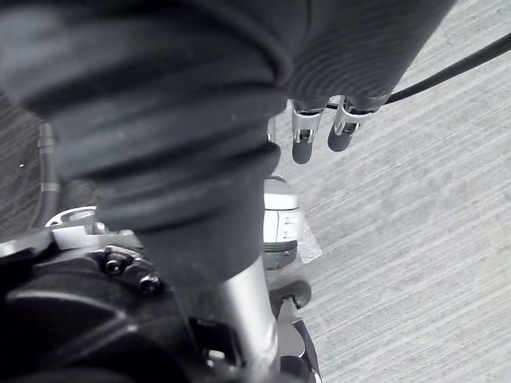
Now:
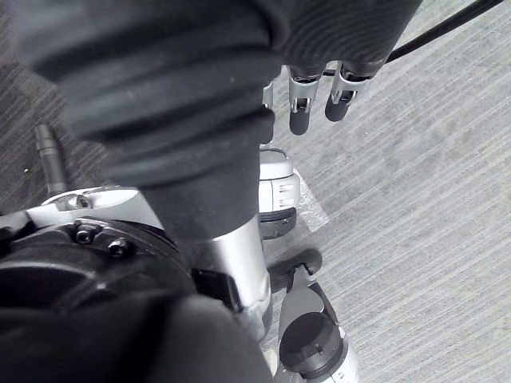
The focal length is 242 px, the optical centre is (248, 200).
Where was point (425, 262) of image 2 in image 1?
[414, 307]
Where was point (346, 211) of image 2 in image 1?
[340, 246]
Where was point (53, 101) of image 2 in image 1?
hidden
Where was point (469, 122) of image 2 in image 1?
[464, 175]
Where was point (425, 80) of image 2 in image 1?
[425, 132]
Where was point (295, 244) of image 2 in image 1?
[286, 274]
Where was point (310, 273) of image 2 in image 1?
[297, 306]
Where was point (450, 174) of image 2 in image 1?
[443, 222]
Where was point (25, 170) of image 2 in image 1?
[21, 165]
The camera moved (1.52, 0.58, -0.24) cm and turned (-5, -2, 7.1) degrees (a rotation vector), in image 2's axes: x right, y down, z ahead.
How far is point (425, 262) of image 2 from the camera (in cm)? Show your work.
In image 1: (414, 307)
Lens distortion: small
Corrected for the turn = (414, 307) rotated by (5, 2, -7.1) degrees = (432, 264)
Disparity in x = 432 − 425 = 7 px, too small to triangulate
Depth by eye ≈ 61.8 cm
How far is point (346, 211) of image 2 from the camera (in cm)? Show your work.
In image 1: (340, 246)
Lens distortion: small
Corrected for the turn = (340, 246) rotated by (5, 2, -7.1) degrees = (352, 213)
Disparity in x = 352 − 346 = 6 px, too small to triangulate
Depth by eye ≈ 60.9 cm
